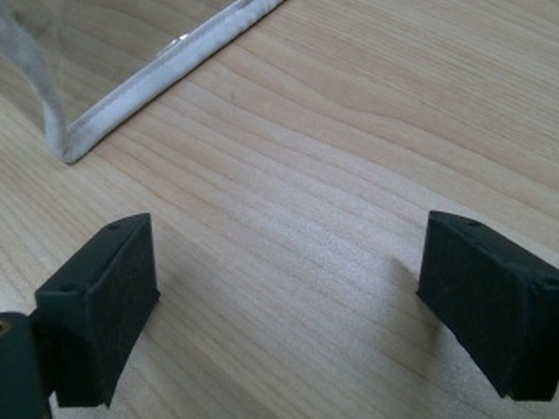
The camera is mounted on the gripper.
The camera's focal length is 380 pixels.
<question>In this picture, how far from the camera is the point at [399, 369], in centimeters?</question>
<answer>10.2</answer>
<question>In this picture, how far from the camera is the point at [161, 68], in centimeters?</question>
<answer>14.7</answer>
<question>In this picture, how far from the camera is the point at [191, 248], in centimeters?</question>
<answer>11.4</answer>
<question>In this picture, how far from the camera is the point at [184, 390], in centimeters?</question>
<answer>9.6</answer>
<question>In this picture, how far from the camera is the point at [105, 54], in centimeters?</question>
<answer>15.2</answer>
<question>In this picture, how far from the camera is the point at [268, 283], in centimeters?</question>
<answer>11.1</answer>
